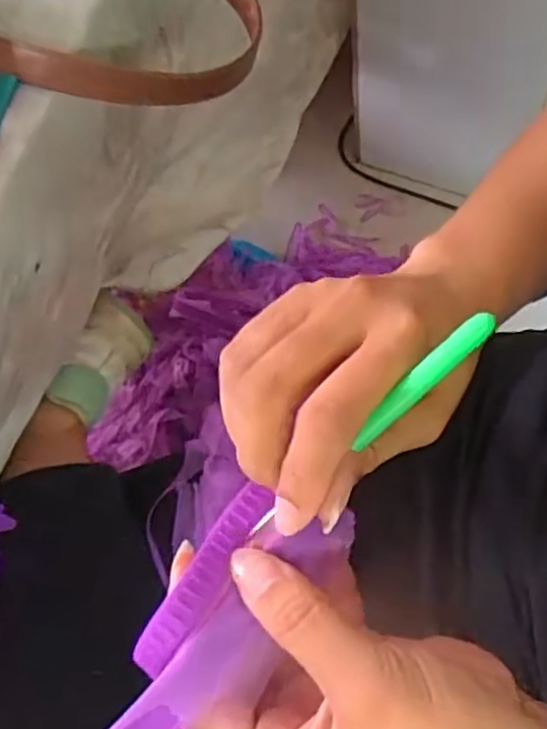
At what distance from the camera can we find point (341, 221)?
1.11 m

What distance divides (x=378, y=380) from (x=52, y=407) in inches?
14.37

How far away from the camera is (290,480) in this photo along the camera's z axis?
0.711 feet

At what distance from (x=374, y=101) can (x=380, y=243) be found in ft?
0.84

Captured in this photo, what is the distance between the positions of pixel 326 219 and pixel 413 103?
28.9 centimetres

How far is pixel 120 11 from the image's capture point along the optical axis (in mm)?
396

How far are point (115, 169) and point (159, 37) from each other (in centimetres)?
9.1

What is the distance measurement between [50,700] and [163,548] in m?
0.12

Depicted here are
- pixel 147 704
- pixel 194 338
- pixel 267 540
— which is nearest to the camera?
pixel 147 704

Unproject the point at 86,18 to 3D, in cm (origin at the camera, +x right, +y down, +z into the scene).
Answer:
(-9.9, -18.8, 38.0)

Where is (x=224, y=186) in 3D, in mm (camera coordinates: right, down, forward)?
(-52, -201, 770)

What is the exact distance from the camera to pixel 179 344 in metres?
0.85

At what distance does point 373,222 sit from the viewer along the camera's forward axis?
3.644ft

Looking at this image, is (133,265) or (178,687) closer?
(178,687)

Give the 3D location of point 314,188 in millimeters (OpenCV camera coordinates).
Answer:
(71, -296, 1126)

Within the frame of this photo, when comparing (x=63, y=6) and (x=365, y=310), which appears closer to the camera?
(x=365, y=310)

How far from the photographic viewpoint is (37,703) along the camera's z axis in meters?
0.37

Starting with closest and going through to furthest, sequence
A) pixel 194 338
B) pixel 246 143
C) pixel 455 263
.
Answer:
pixel 455 263 < pixel 246 143 < pixel 194 338

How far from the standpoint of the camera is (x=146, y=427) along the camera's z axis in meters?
0.83

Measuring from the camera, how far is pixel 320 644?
0.21 meters

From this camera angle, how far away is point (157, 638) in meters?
0.22

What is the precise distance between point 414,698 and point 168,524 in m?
0.30

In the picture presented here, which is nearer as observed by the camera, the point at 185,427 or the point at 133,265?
the point at 133,265
